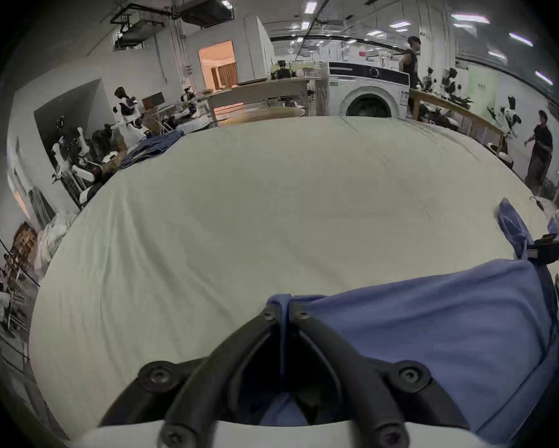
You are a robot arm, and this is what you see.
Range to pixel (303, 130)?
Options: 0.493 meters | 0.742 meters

0.493 meters

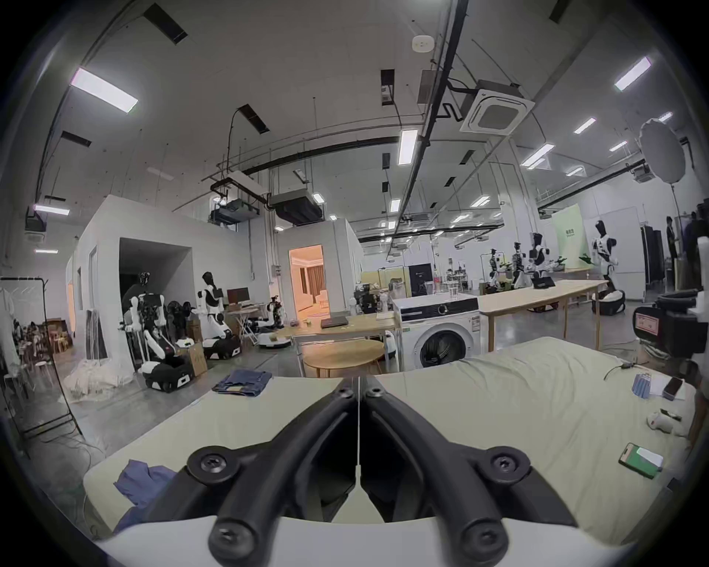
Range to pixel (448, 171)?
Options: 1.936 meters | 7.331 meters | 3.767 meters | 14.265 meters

7.331 meters

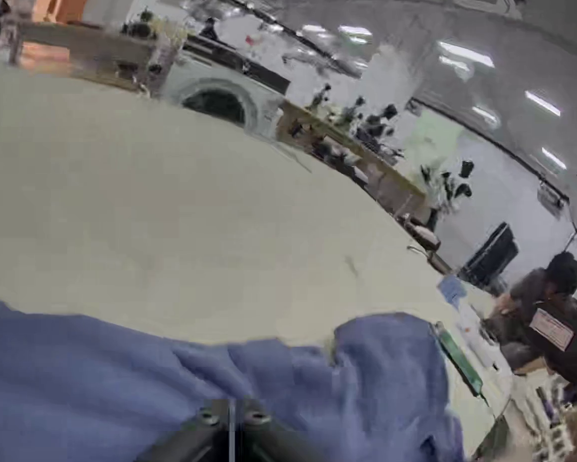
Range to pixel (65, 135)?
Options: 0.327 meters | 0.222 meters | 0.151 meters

0.327 meters

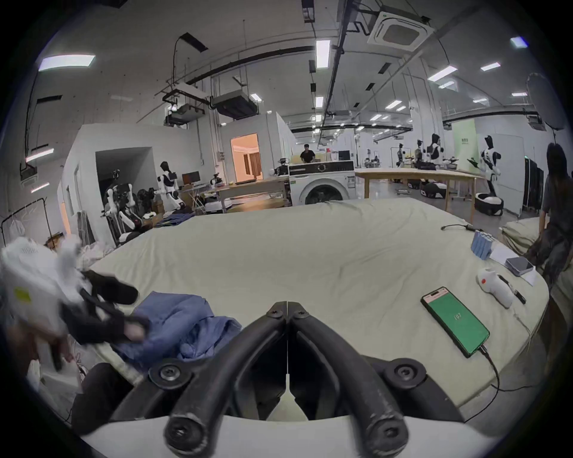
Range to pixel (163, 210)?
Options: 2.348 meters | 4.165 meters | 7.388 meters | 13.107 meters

4.165 meters

